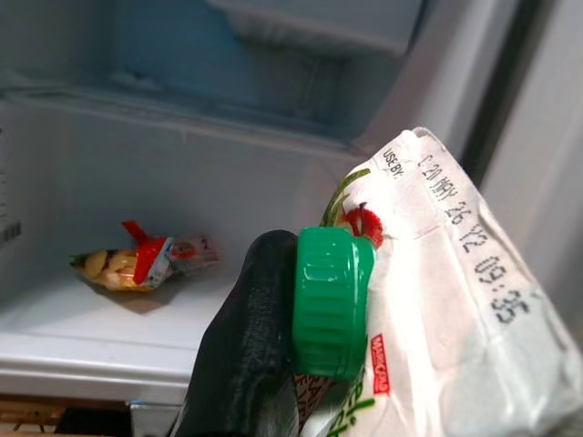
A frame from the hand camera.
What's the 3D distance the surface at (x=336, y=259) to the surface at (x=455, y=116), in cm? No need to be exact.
About 21 cm

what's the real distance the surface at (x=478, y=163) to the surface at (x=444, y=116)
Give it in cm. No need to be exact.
About 5 cm

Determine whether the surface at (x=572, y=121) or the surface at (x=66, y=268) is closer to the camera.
The surface at (x=572, y=121)

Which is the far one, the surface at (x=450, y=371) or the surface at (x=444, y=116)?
The surface at (x=444, y=116)

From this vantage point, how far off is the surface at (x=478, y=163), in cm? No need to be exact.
About 22 cm

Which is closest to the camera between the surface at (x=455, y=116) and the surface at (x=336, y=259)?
The surface at (x=336, y=259)

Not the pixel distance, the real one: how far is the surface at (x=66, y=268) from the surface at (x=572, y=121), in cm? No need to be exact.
About 43 cm

